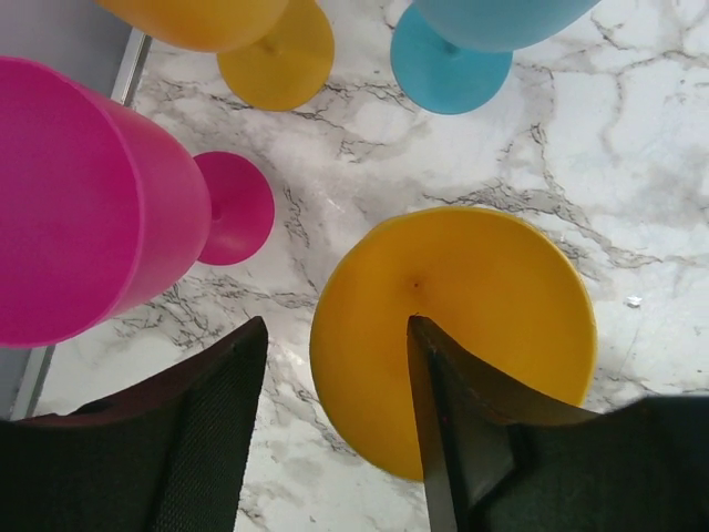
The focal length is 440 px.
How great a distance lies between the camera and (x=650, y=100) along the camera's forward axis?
10.48 inches

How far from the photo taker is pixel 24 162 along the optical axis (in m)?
0.16

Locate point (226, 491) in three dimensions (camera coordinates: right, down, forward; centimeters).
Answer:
(-3.2, 5.2, 10.3)

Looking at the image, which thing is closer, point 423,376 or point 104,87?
point 423,376

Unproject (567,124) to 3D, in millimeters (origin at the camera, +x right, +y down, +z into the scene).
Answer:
(131, -92, 270)

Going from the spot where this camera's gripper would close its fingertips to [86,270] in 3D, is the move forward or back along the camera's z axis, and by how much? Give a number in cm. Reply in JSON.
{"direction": "forward", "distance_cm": 2.7}

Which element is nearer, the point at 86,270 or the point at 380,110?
the point at 86,270

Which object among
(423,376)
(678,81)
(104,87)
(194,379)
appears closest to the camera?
(194,379)

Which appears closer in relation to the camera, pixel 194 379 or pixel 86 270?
pixel 194 379

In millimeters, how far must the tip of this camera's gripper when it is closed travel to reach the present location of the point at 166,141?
89

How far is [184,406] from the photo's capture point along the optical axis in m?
0.08

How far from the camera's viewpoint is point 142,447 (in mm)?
62

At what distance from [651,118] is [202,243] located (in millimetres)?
276

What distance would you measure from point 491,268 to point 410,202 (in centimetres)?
13.8

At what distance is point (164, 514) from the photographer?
0.07 metres

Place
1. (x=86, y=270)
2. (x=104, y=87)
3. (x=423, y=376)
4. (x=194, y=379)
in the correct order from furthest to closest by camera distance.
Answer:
(x=104, y=87) > (x=86, y=270) > (x=423, y=376) > (x=194, y=379)

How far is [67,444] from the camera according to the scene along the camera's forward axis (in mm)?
46

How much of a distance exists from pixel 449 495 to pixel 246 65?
0.27 metres

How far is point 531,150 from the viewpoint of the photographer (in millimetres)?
273

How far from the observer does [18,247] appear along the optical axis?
0.16 metres

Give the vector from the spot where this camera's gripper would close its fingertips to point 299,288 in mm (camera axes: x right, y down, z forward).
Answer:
(-32, -7, 143)

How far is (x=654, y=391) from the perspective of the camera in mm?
290

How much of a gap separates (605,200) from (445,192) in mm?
102

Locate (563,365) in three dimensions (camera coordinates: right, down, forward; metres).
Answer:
(0.062, 0.028, 0.131)

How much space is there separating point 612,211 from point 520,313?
175mm

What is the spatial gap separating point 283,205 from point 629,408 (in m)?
0.26

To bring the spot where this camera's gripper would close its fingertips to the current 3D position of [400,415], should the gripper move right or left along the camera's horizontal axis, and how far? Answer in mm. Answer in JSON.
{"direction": "right", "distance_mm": 21}
